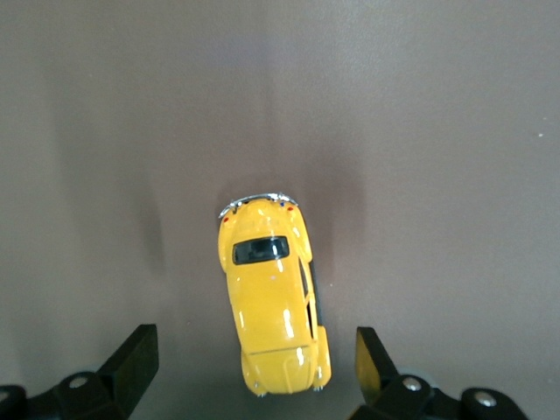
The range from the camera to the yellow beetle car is 16.0 cm.
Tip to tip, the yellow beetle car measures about 10.5 cm.
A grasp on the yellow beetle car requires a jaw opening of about 4.3 cm.
